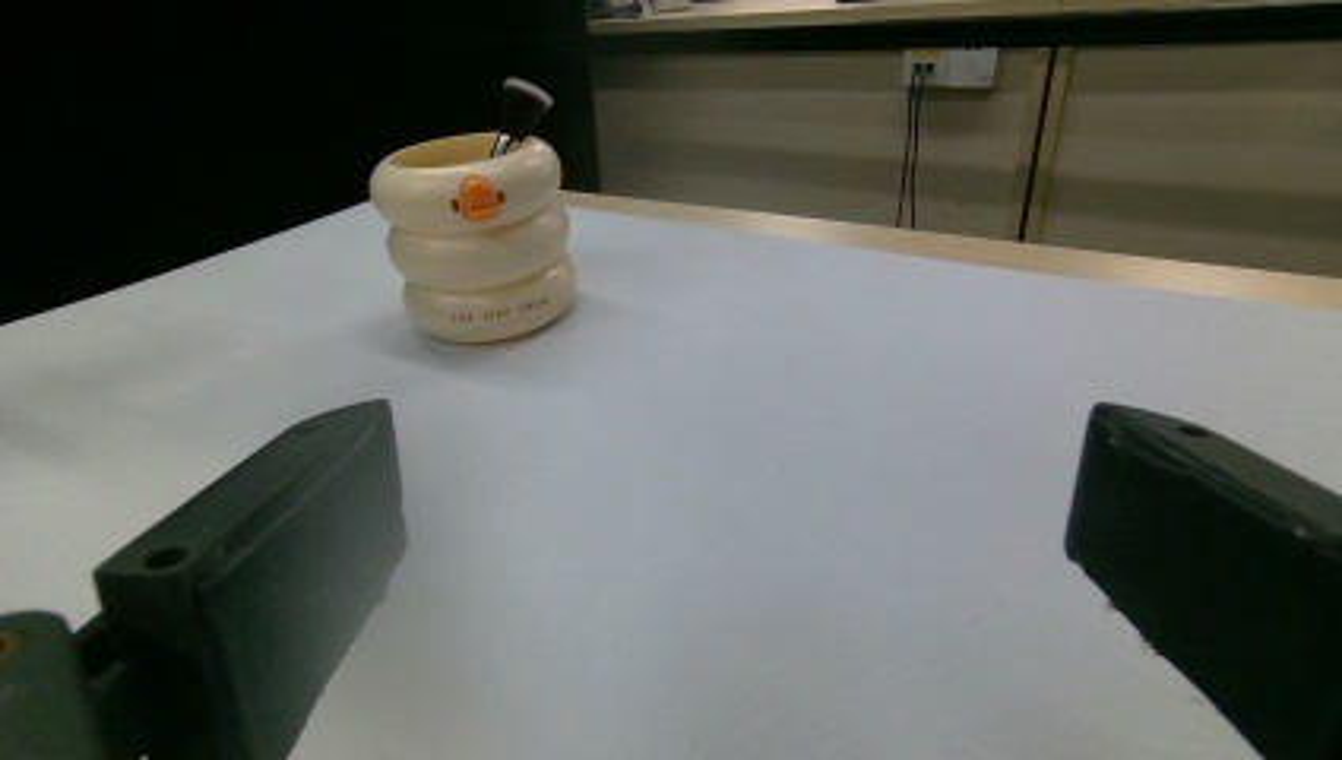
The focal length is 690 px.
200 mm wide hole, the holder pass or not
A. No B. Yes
B
